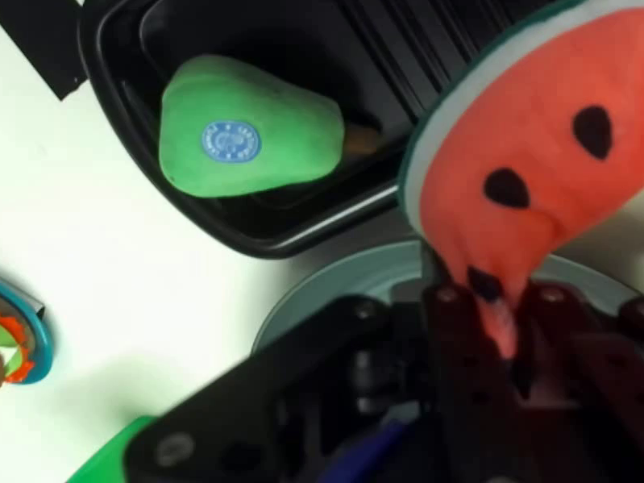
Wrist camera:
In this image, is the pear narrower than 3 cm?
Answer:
no
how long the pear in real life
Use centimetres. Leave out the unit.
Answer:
9.1
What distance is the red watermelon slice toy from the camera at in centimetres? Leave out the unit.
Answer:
11.7
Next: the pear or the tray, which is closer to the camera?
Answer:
pear
